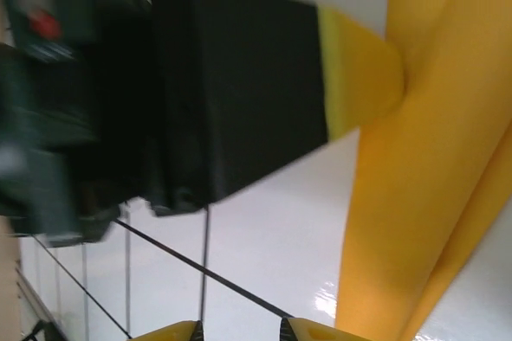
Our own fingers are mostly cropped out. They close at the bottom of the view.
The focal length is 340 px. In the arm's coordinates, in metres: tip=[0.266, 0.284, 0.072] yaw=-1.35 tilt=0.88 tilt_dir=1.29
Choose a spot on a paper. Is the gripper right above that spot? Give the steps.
Paper: at (425, 199)
Spot straight below the gripper: (352, 288)
Error right in the image ≈ 0.026 m
Error up in the image ≈ 0.035 m
Image right, in the arm's axes = (cos(yaw), sin(yaw)) = (cos(-1.35), sin(-1.35)) = (0.219, -0.976)
Image up, in the arm's axes = (-sin(yaw), cos(yaw)) = (0.976, 0.219)
Move = error right · image right + error up · image up = 0.026 · (0.219, -0.976) + 0.035 · (0.976, 0.219) = (0.040, -0.018) m
Target = tip + move = (0.266, 0.284) + (0.040, -0.018) = (0.306, 0.266) m
Distance to move = √(0.040² + (-0.018)²) = 0.044 m
Lined up (within 0.02 m)? 0.044 ≥ 0.02, so no
